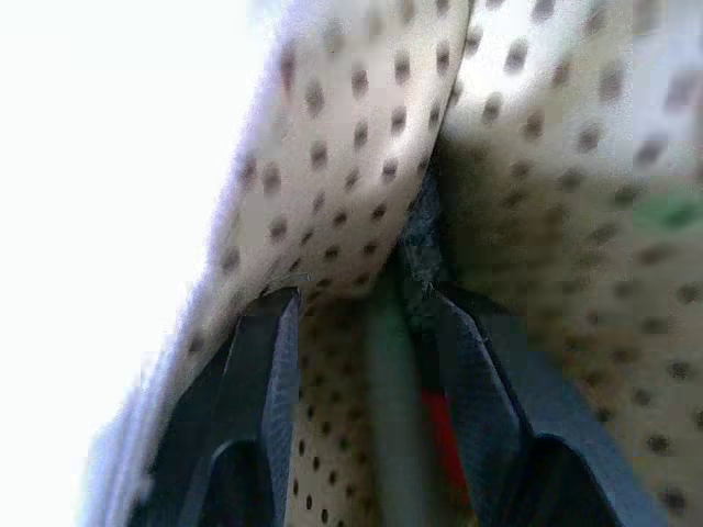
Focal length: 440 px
<question>Find the distance between the green-topped marker seen at <390, 384> and pixel <631, 186>. Report lengths in mm.</question>
<answer>71 mm</answer>
<question>Find the distance between pixel <555, 163> and pixel <411, 97>. Report lengths in mm.</question>
<answer>31 mm</answer>
<question>Find the distance between pixel <545, 280> and pixel <534, 502>. Report lengths in mm.</question>
<answer>49 mm</answer>
<question>Find the distance between pixel <301, 226> and pixel <642, 279>. Report lengths in mm.</question>
<answer>65 mm</answer>
<question>Which is the more faraway one, the green-topped marker seen at <390, 384> or pixel <411, 97>?</question>
<answer>the green-topped marker seen at <390, 384></answer>
<question>Tell me the distance from the viewpoint to pixel <642, 279>. Report lengths in mm.</question>
<answer>80 mm</answer>
